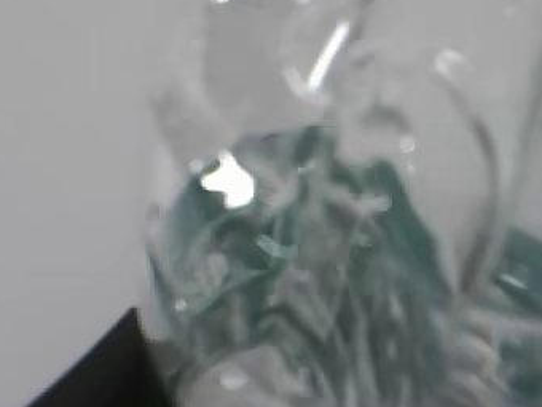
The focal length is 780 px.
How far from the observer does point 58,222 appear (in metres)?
0.40

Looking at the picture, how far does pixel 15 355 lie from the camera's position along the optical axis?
1.312ft

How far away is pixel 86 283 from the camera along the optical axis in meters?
0.40

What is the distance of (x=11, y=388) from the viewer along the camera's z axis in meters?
0.40

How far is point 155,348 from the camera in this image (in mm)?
104

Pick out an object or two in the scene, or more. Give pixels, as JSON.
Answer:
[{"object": "bottle", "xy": [435, 232]}]
